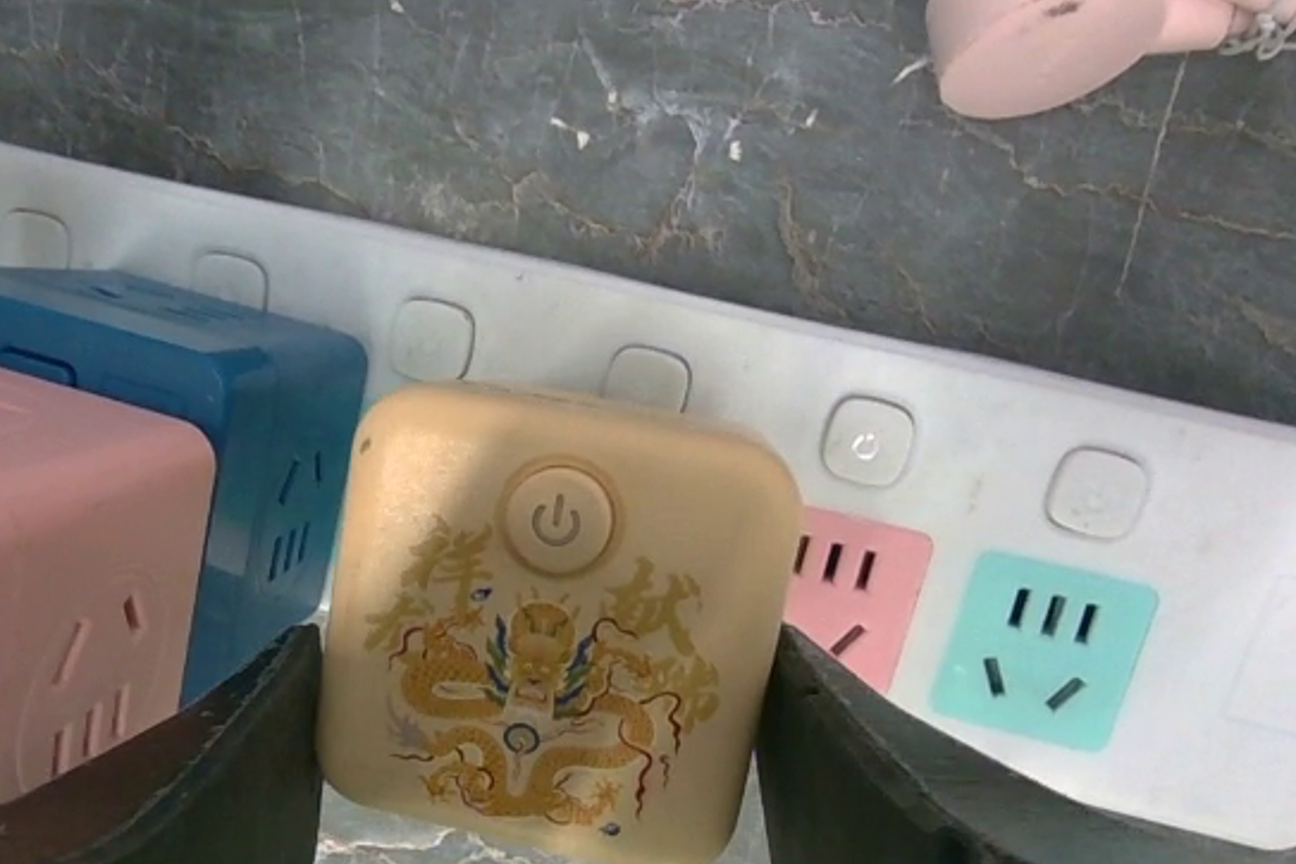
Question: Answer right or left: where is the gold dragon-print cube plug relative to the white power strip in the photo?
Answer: left

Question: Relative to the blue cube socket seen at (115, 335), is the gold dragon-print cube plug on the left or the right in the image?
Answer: right

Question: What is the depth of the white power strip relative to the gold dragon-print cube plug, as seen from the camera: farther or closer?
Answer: farther

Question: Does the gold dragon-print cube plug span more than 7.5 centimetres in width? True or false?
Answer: false

